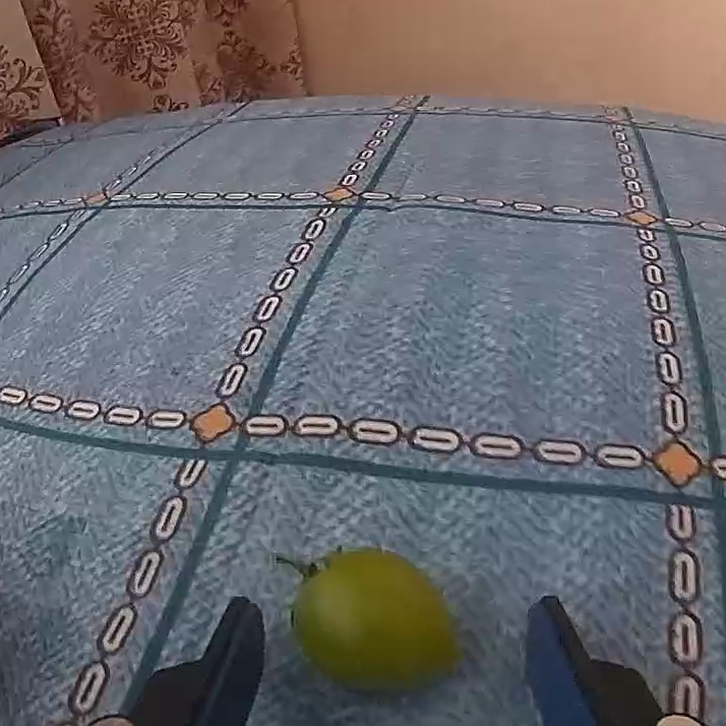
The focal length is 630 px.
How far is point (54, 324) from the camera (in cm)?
20.5
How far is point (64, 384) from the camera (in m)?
0.185
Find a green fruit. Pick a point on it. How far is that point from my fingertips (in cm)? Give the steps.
Where the fingertips would meet: at (394, 629), depth ≈ 12.9 cm
Green fruit: at (371, 622), depth ≈ 10.7 cm
Forward = object depth - fingertip depth = 10.7 - 12.9 = -2.2 cm
Right of the fingertips ≈ -0.4 cm
Down from the fingertips ≈ -0.7 cm
Straight-line distance = sqrt(forward^2 + right^2 + down^2) = sqrt((-2.2)^2 + (-0.4)^2 + (-0.7)^2) = 2.3 cm
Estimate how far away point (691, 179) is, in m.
0.249
